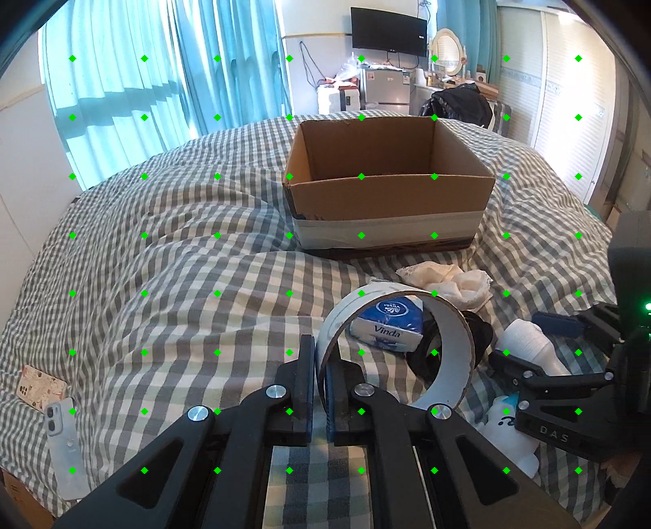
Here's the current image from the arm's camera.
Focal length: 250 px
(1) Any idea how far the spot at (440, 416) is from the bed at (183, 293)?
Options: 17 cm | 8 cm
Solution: 17 cm
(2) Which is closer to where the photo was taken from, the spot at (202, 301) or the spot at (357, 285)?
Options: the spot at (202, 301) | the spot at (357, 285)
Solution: the spot at (202, 301)
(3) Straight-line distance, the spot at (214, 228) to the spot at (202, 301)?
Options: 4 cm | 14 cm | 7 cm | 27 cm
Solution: 14 cm
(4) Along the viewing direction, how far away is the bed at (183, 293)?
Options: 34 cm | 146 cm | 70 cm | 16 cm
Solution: 16 cm
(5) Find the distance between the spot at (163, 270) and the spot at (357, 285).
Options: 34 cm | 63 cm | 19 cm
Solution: 19 cm
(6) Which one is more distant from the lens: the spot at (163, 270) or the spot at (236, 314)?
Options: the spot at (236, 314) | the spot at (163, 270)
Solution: the spot at (163, 270)
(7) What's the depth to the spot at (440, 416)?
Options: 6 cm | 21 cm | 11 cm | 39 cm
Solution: 6 cm
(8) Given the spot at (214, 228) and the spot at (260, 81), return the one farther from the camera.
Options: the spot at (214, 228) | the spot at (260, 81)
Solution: the spot at (260, 81)
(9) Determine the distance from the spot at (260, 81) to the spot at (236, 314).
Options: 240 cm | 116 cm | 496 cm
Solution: 240 cm
